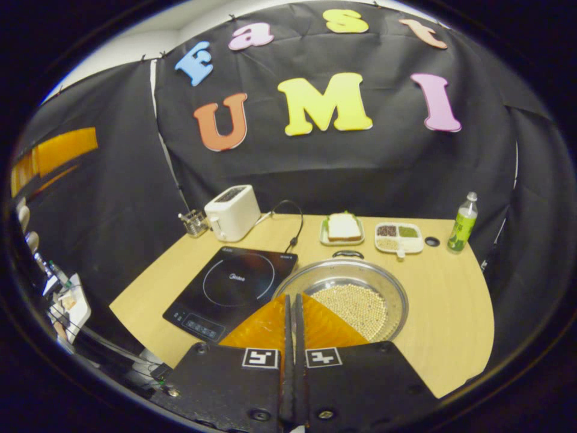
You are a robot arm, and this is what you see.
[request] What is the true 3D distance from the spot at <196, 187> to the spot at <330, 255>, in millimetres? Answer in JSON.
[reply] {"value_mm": 756}
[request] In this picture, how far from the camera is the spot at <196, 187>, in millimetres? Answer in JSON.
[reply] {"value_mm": 917}
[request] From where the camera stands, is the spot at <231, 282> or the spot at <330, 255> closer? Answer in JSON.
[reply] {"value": "spot at <231, 282>"}
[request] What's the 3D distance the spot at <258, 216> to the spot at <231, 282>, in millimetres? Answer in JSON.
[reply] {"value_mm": 443}
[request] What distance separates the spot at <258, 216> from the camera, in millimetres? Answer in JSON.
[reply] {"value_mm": 843}
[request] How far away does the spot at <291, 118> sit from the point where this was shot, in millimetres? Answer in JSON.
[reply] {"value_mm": 710}
